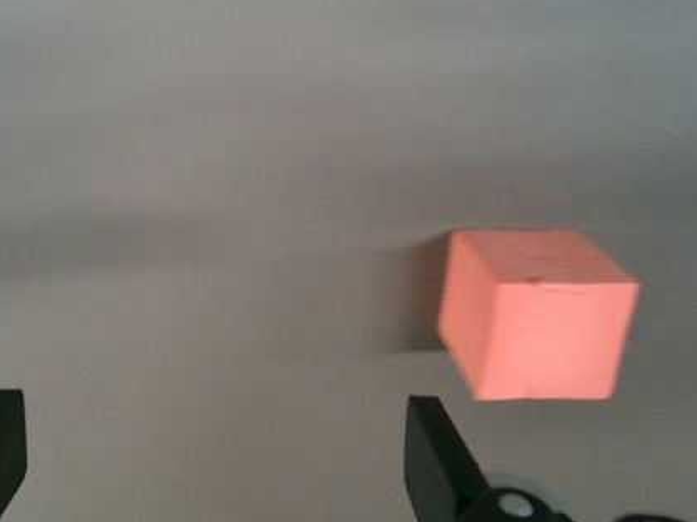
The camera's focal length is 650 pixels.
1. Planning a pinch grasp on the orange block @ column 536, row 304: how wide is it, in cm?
about 8.6cm
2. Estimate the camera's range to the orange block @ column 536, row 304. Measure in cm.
about 27.3cm
